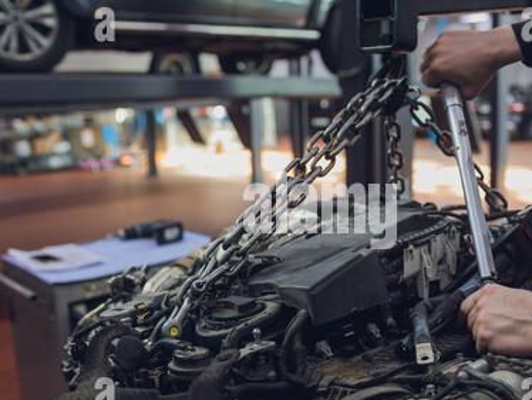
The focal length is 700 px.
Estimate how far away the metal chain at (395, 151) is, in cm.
114.9
